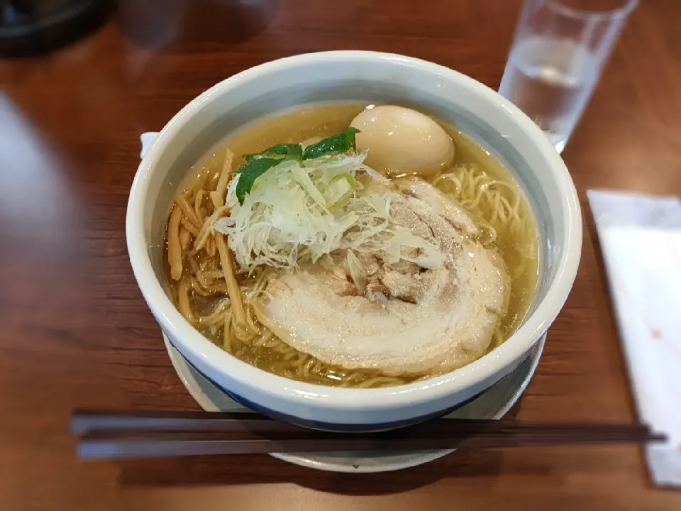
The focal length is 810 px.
If you stretched a string from the chopstick at (313, 441) straight to the plate under bowl at (367, 459), how long would it be?
-> 2.4 cm
how far is it the soft boiled egg at (403, 141) to the surface at (467, 350)
1. 22.4 cm 2. 10.7 cm 3. 2.5 cm 4. 5.1 cm
-> 2
Now find how far the chashu pork slice at (405, 301) is from the surface at (517, 312).
1. 9.7 cm 2. 4.9 cm 3. 2.5 cm
-> 2
Find the depth of the chashu pork slice at (405, 301).
1. 35.2 cm 2. 70.1 cm
-> 1
Which is closer to where the photo was taken from, the chopstick at (313, 441) or the soft boiled egg at (403, 141)?
1. the soft boiled egg 2. the chopstick
-> 2
What's the camera's distance to the plate under bowl at (367, 459)?
1. 9.4 cm 2. 17.3 cm 3. 32.0 cm 4. 59.0 cm
-> 3
Estimate the true distance between the surface at (444, 348) and the surface at (610, 385).
1. 8.5 cm 2. 1.9 cm 3. 3.1 cm 4. 5.1 cm
-> 1
Check whether the distance from the camera to the surface at (444, 348) is below 53 cm.
1. Yes 2. No
-> 1
